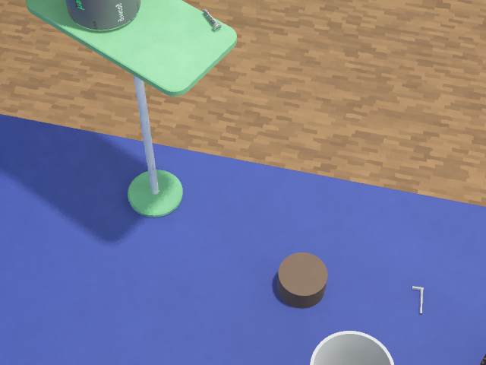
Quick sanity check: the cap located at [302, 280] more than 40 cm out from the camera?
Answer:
yes
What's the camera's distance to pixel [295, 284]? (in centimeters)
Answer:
90.6 cm
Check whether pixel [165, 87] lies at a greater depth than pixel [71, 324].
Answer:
no
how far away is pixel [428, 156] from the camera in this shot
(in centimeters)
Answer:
187.9 cm
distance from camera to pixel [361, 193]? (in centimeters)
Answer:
100.7 cm
